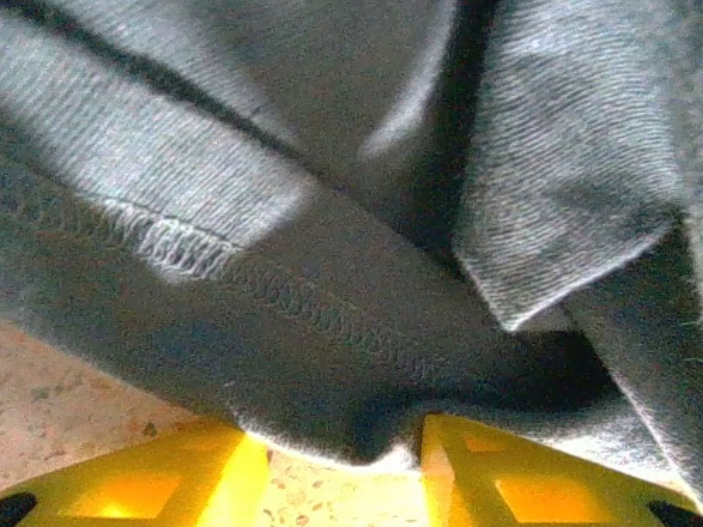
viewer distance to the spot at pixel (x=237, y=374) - 79 millimetres.
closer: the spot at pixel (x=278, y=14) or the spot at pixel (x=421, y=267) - The spot at pixel (x=278, y=14).
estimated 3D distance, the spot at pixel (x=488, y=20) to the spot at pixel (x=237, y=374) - 58 millimetres.
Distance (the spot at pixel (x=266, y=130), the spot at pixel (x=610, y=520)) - 60 millimetres.
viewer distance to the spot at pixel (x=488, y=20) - 68 millimetres.
